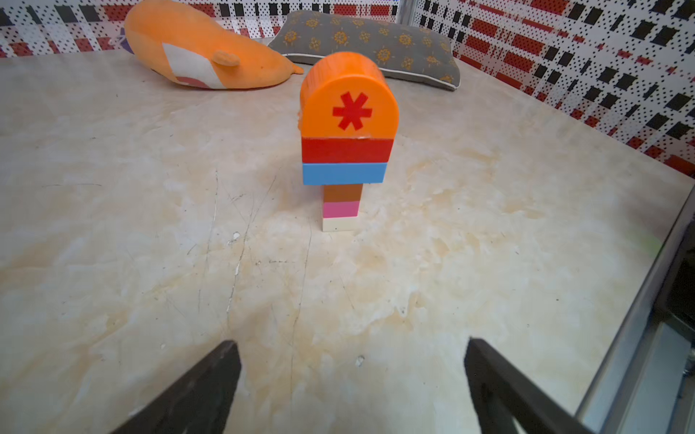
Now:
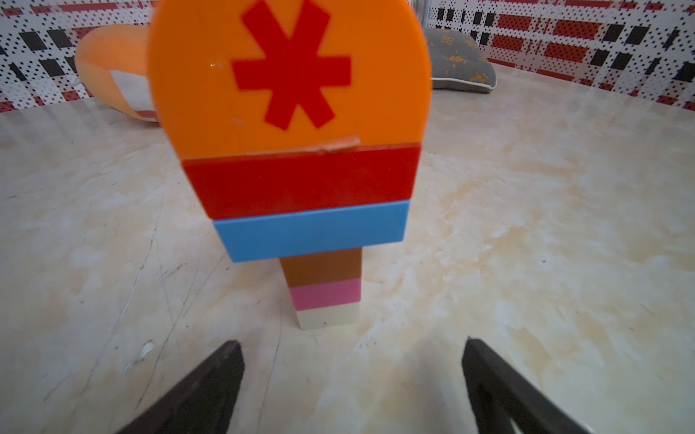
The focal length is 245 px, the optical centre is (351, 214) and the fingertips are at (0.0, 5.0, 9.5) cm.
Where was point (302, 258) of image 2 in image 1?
[334, 186]
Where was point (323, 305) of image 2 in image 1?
[338, 216]
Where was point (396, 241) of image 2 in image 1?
[379, 182]
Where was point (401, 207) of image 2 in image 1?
[383, 165]
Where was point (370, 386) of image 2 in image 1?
[359, 256]
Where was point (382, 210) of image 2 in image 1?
[375, 166]
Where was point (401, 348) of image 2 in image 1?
[376, 243]
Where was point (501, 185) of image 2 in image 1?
[445, 163]
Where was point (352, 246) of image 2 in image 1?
[359, 182]
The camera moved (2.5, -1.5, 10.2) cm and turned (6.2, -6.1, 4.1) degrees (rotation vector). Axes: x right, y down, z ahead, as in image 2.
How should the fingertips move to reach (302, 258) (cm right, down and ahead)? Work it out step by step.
Match in image 1: (334, 186)
Lens distortion: small
Corrected for the turn = (334, 186) rotated by (-6.2, 6.1, -4.1) degrees = (359, 213)
Disparity in x = 359 - 302 = 57 px
Pixels from centre = 359 - 351 = 8 px
Depth = (focal length * move right - pixels from centre * move ahead) / disparity = (245 * 2.5 - 8 * 10.2) / 57 = (612.5 - 81.6) / 57 = 530.9 / 57 = 9.3 cm
Right of the camera = (x - centre x) * depth / focal length = (302 - 351) * 9.3 / 245 = -1.9 cm
Down from the camera = (y - centre y) * depth / focal length = (258 - 214) * 9.3 / 245 = 1.7 cm
From the fingertips = (right, down, depth) - fingertips = (-1.9, 1.7, 9.3) - (0.0, 5.0, 9.5) = (-1.9, -3.3, -0.2) cm
Between the fingers? no
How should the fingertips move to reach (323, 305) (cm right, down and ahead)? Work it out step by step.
Match in image 1: (338, 216)
Lens distortion: small
Corrected for the turn = (338, 216) rotated by (-6.2, 6.1, -4.1) degrees = (365, 243)
Disparity in y = 243 - 305 = -62 px
Pixels from centre = 243 - 214 = 29 px
Depth = (focal length * move down - pixels from centre * move ahead) / disparity = (245 * (-1.5) - 29 * 10.2) / (-62) = (-367.5 - 295.8) / (-62) = -663.3 / (-62) = 10.7 cm
Right of the camera: about -1.2 cm
Down from the camera: about 3.7 cm
From the fingertips = (right, down, depth) - fingertips = (-1.2, 3.7, 10.7) - (0.0, 5.0, 9.5) = (-1.2, -1.3, 1.2) cm
Between the fingers? no
